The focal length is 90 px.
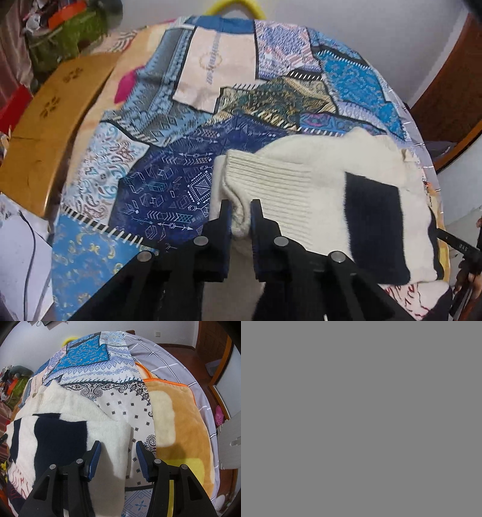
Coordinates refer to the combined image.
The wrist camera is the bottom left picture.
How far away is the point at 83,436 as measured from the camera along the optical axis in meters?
0.12

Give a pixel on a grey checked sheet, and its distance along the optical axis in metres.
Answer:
(162, 360), 0.231 metres

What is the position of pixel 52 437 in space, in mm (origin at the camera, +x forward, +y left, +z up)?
(114, 99, -24)

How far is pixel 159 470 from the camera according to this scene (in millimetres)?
64

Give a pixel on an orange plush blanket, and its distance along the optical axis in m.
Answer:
[177, 423], 0.151 m

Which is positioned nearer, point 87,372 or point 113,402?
point 113,402

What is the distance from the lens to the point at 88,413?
152mm

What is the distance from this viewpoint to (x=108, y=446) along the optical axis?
0.12 m

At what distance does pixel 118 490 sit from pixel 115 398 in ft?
0.52

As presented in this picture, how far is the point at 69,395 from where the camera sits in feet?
0.52

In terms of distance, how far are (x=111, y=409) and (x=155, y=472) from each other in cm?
13.3

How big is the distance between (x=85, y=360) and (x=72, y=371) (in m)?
0.07

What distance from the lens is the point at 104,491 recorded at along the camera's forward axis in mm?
96

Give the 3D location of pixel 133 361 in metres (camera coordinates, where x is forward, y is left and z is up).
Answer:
(0.237, -0.048, 0.181)

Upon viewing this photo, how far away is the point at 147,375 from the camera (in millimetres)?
210

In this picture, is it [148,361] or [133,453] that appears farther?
[148,361]

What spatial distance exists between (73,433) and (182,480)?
0.14 m

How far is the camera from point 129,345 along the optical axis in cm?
28.4

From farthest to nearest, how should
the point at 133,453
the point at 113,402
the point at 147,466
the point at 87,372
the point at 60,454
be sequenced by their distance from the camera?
1. the point at 87,372
2. the point at 113,402
3. the point at 133,453
4. the point at 60,454
5. the point at 147,466
